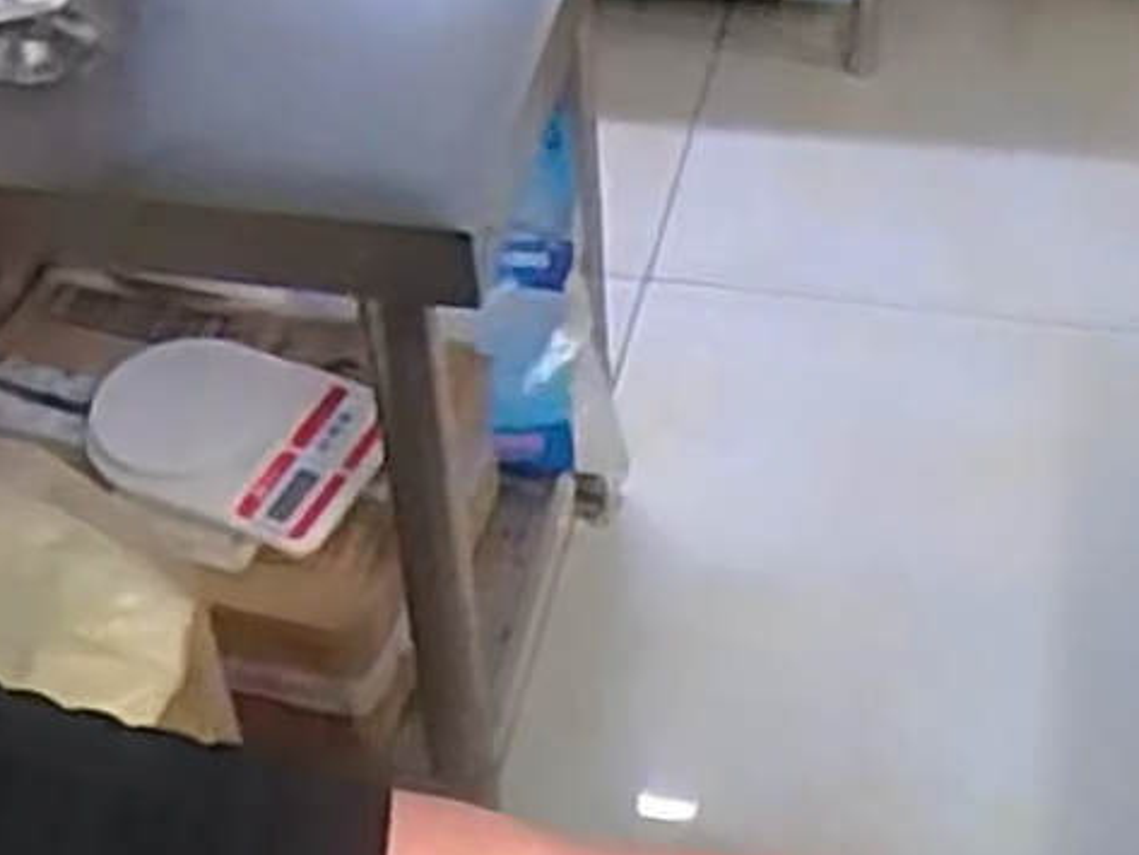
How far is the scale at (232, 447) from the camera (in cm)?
139.4
